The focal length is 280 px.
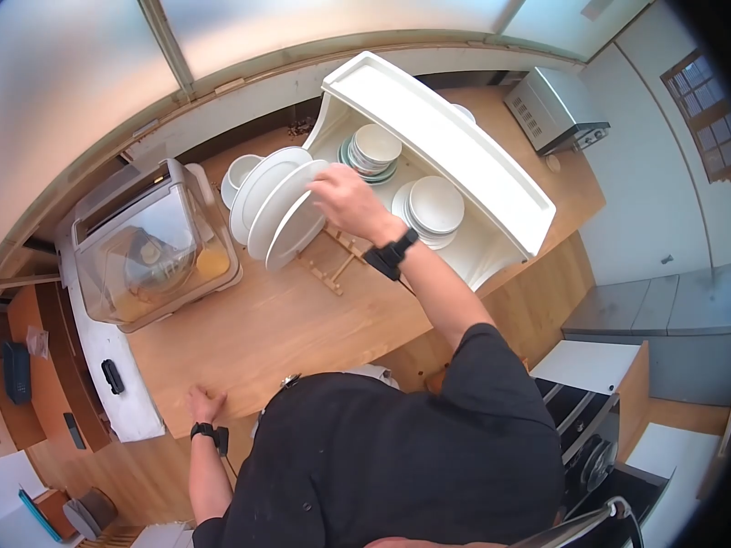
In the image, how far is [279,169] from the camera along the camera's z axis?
532mm

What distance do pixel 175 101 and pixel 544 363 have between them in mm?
2163

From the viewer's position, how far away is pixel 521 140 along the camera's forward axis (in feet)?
2.99

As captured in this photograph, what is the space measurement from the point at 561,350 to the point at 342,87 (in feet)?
6.96

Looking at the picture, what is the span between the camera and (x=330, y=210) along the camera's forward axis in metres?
0.43

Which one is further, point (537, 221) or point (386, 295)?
point (386, 295)

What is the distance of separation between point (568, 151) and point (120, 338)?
1904mm

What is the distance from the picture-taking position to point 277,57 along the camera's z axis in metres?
0.42

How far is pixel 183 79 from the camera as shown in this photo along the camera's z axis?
1.112 feet

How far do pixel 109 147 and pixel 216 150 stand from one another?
34.2cm

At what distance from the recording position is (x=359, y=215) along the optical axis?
41.0 centimetres

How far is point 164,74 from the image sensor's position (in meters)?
0.39

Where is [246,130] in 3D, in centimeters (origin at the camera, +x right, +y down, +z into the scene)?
(-32.3, -40.6, 66.2)

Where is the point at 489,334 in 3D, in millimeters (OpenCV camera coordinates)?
(175, 83, 360)

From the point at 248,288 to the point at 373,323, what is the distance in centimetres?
33.0

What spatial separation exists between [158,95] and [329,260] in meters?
0.60

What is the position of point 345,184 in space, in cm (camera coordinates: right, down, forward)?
(-2.8, -13.4, 40.9)

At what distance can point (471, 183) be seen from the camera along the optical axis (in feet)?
1.67

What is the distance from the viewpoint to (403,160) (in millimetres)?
770
